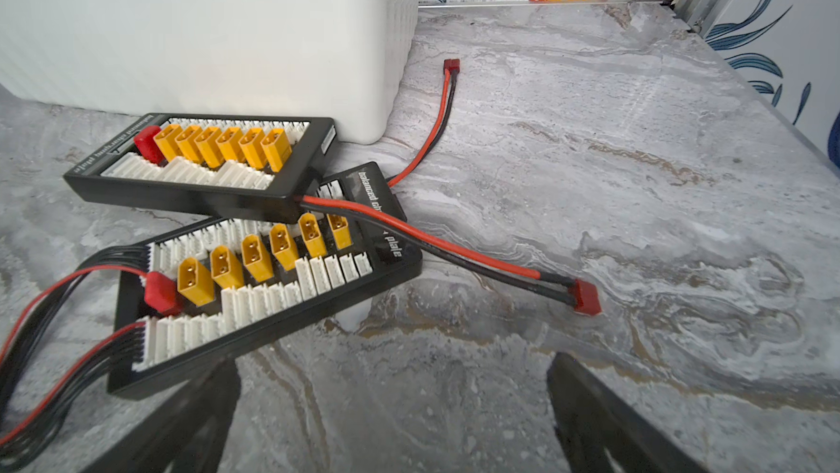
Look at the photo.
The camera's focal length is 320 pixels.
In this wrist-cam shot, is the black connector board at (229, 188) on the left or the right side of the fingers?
Left

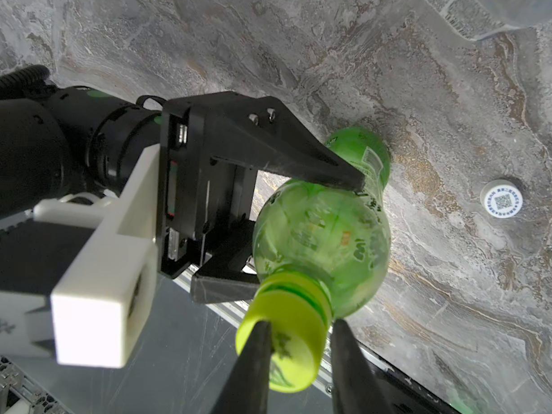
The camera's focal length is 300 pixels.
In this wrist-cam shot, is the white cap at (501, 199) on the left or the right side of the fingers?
Right

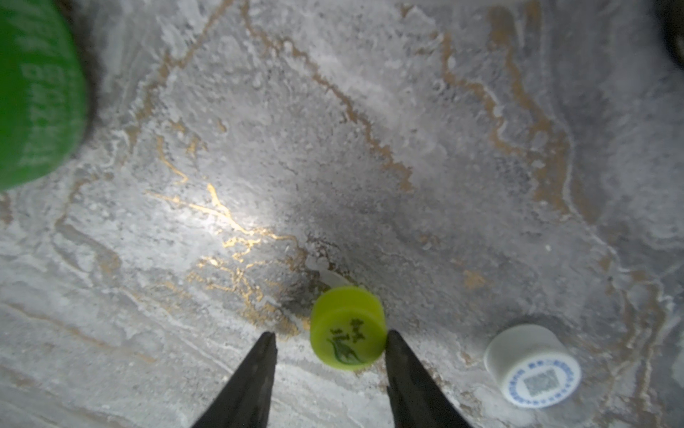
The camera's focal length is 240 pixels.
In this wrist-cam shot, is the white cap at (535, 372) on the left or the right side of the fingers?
Right

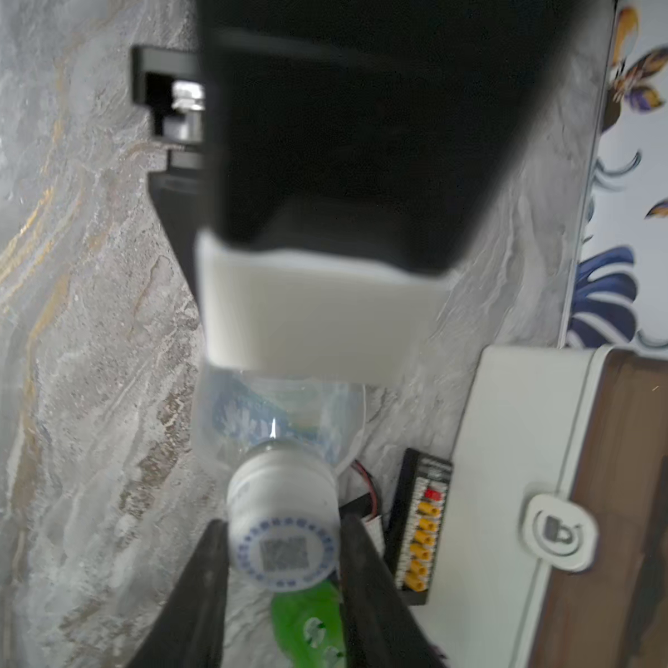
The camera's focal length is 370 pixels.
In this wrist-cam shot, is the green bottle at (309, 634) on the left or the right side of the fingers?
Right

